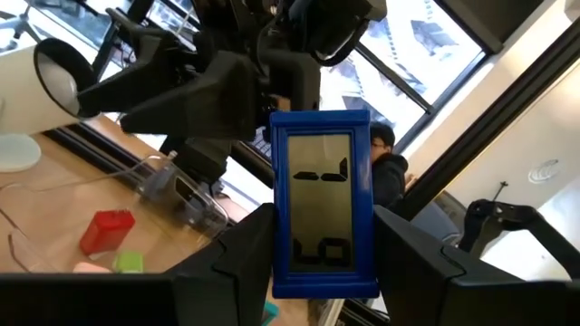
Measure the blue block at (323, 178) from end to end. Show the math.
Physical span ≈ 6.0 cm
Edges: (323, 110), (325, 298)
Span in the image = √((325 − 323)² + (298 − 110)²) = 188 px
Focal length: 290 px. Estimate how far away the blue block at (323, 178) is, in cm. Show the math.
Distance = focal length × physical span ÷ span in the image = 290 × 6.0 ÷ 188 = 9.3 cm
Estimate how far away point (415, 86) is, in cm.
324.1
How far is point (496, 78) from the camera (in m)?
2.884
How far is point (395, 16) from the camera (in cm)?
298.8
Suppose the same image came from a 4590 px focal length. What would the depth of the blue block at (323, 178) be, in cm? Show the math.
Distance = focal length × physical span ÷ span in the image = 4590 × 6.0 ÷ 188 = 146.5 cm
